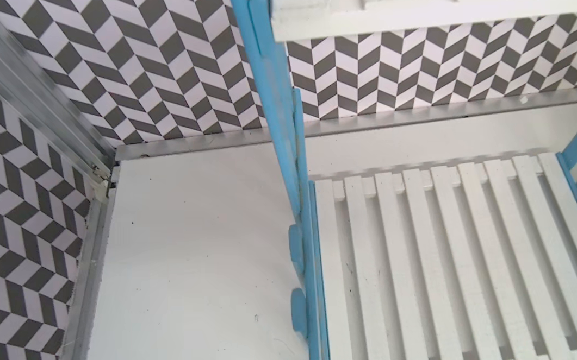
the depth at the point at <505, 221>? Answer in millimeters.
373 mm.
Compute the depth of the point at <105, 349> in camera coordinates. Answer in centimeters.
38.0 cm.
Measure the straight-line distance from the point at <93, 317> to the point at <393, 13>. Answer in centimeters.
41.4 cm.
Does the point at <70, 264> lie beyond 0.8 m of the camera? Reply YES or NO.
NO.
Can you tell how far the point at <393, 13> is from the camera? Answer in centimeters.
12.6 cm.
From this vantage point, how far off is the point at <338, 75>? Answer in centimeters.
43.2 cm.
